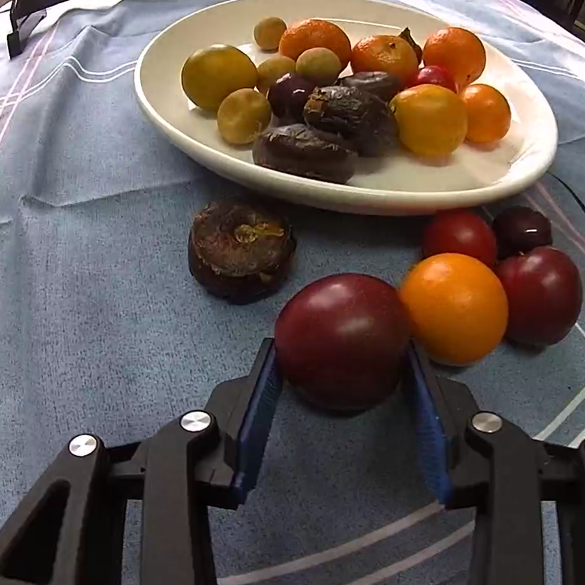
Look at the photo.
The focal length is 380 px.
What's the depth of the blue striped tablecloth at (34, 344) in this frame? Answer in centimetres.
10.8

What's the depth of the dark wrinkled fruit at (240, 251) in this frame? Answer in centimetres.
13.1

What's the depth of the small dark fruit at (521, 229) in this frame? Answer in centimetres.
15.2

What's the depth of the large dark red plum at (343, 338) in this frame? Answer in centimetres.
9.7

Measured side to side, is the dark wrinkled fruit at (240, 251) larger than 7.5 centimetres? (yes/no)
No.

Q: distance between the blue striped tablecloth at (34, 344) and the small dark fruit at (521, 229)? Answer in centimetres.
20.4

